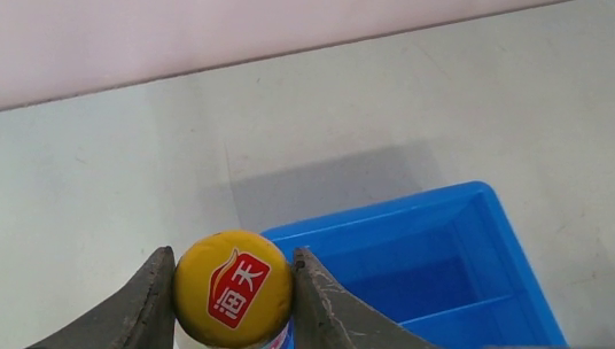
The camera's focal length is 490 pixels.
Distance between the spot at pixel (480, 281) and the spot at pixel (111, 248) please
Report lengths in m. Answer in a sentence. Going straight from the spot at pixel (480, 281) to the spot at pixel (111, 248) covers 0.33m.
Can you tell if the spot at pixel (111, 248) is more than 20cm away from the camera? yes
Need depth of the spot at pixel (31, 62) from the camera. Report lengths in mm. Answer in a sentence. Looking through the camera, the spot at pixel (31, 62) is about 456mm away.
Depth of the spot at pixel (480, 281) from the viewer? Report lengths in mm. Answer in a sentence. The spot at pixel (480, 281) lies at roughly 449mm from the camera.
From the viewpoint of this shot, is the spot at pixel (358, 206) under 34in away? yes
